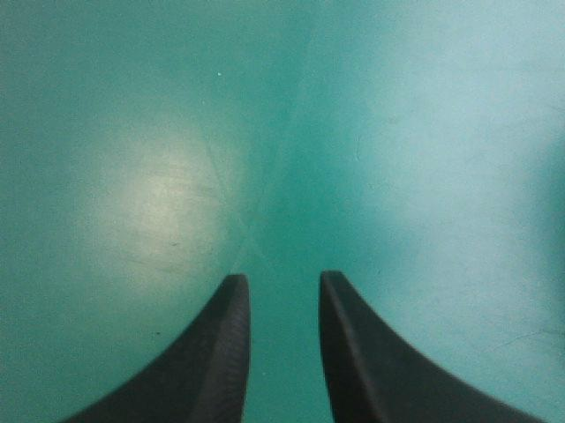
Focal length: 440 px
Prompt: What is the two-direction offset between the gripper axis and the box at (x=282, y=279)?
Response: right by 0.001 m / down by 0.049 m

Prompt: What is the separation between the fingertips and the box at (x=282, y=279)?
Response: 0.102 m

